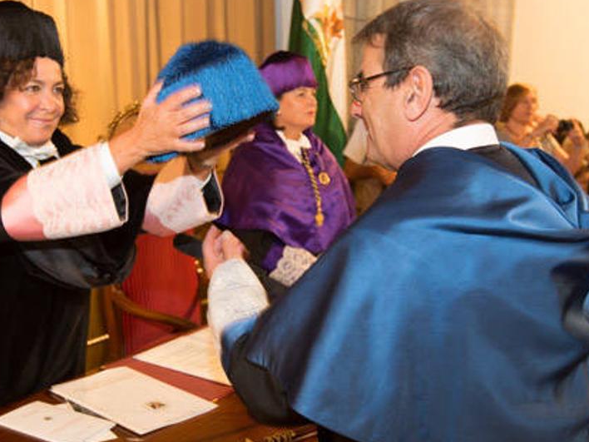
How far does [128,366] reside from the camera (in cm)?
178

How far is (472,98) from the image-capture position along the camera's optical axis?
117 centimetres

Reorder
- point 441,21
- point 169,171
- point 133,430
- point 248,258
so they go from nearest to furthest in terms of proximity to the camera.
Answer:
point 441,21 < point 133,430 < point 169,171 < point 248,258

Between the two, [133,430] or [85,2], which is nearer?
[133,430]

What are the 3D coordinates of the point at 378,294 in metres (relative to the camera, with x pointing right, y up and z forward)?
(0.11, -0.10, 0.97)

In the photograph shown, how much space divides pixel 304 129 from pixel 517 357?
2152 millimetres

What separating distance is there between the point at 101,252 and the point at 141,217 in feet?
0.57

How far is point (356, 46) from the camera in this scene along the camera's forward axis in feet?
4.26

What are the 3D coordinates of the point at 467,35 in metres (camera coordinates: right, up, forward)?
(0.27, 0.30, 1.17)

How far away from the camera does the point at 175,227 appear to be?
1.77 meters

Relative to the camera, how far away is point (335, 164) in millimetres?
3128

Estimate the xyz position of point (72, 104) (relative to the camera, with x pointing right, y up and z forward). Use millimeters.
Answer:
(-652, 343, 2018)

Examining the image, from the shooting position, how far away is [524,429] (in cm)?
97

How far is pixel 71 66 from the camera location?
124 inches

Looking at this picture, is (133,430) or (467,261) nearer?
(467,261)

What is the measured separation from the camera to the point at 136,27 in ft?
11.3

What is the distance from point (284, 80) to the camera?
2.83 m

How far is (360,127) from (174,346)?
1447 millimetres

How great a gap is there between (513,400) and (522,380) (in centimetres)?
3

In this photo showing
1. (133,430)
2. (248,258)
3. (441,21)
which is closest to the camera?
(441,21)

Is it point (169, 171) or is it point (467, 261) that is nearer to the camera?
point (467, 261)

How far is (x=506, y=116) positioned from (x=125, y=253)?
296 centimetres

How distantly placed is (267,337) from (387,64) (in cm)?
50
